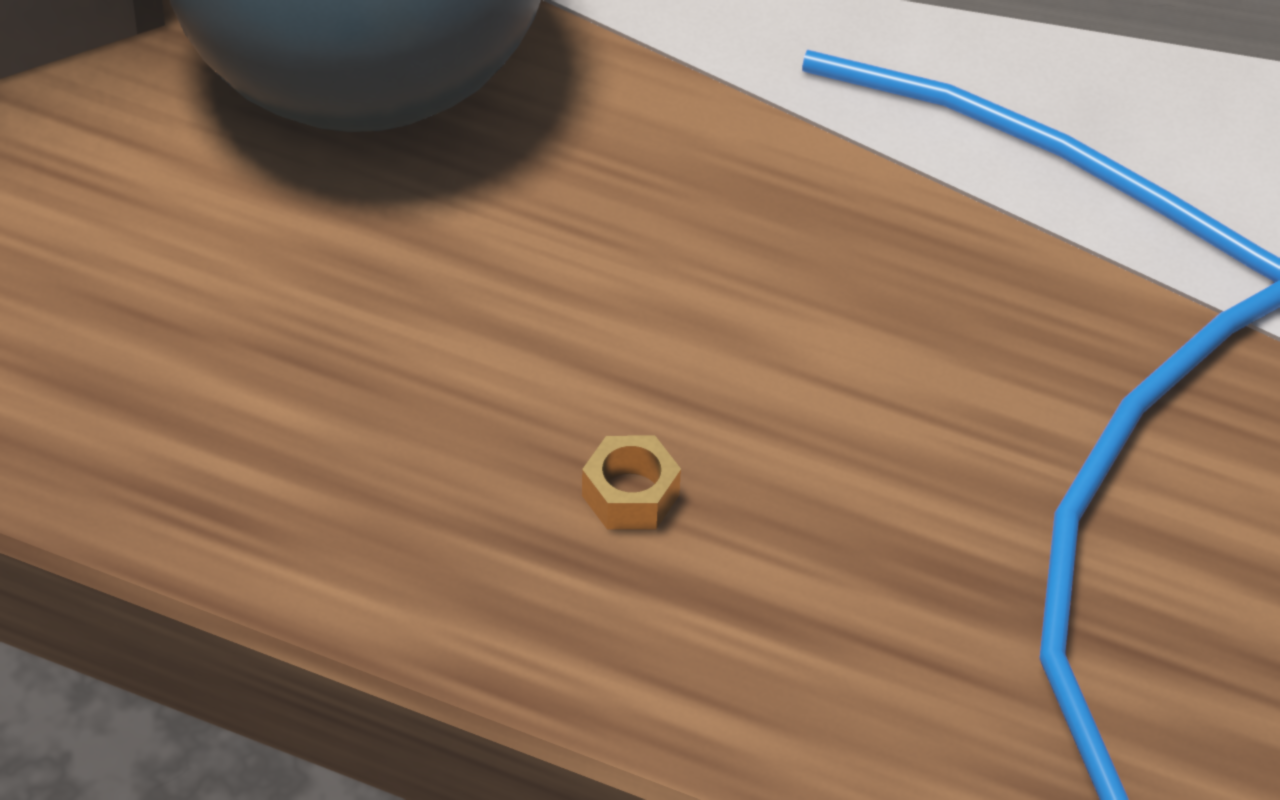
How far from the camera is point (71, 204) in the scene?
0.53 meters

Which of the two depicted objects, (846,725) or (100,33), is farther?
(100,33)

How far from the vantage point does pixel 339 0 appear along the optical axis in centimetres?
50.1

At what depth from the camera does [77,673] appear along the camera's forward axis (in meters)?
1.34

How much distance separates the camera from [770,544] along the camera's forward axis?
1.619 ft

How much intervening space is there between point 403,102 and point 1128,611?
138 millimetres

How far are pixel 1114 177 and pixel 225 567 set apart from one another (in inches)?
6.30

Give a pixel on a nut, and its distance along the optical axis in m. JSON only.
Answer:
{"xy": [631, 461], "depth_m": 0.499}

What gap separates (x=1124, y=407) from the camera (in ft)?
1.66

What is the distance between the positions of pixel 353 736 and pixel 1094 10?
182 mm

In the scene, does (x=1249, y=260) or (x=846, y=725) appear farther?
(x=1249, y=260)

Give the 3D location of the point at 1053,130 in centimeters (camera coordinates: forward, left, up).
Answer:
(54.3, -6.8, 4.5)

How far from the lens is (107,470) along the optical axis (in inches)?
19.63

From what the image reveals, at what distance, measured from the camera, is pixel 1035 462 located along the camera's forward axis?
50.5 centimetres

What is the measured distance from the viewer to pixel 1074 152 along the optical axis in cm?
54.1

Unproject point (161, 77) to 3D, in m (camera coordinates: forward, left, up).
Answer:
(0.552, 0.080, 0.054)

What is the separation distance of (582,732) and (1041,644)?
6.8 centimetres

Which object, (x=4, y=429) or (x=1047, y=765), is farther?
(x=4, y=429)
